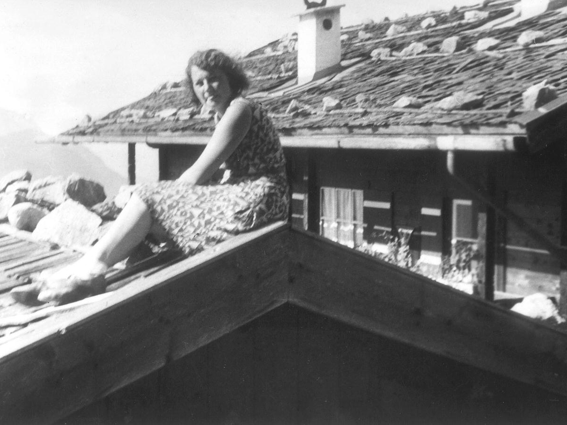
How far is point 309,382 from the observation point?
2.19m

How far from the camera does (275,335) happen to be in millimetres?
2087

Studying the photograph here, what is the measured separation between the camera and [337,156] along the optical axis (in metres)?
7.25

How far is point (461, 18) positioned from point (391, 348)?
6.84 metres

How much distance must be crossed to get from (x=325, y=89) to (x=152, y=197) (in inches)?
201

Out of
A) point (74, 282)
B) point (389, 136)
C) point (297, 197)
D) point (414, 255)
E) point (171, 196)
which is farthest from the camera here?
point (297, 197)

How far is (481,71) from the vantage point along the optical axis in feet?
18.5

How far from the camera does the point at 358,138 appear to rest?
5.32 m

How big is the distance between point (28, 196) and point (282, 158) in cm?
272

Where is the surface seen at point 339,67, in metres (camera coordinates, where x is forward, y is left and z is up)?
(7.90, -0.73, 1.87)

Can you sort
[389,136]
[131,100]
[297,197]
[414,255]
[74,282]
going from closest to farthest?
1. [74,282]
2. [389,136]
3. [414,255]
4. [297,197]
5. [131,100]

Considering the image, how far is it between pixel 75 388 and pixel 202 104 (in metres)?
1.44

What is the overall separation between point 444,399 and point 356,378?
0.45 metres

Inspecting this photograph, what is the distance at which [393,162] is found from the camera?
6.72 metres

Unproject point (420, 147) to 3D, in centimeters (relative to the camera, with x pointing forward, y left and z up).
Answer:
(485, -109, 51)

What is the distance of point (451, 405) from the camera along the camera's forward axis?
249 cm

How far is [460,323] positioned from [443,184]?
428 centimetres

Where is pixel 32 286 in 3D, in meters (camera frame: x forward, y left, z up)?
(2.02, 0.82, -0.24)

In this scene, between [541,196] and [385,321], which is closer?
[385,321]

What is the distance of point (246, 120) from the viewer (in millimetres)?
2381

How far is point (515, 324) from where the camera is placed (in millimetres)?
2325

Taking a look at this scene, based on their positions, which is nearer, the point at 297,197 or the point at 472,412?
the point at 472,412

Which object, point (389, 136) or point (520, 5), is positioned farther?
point (520, 5)
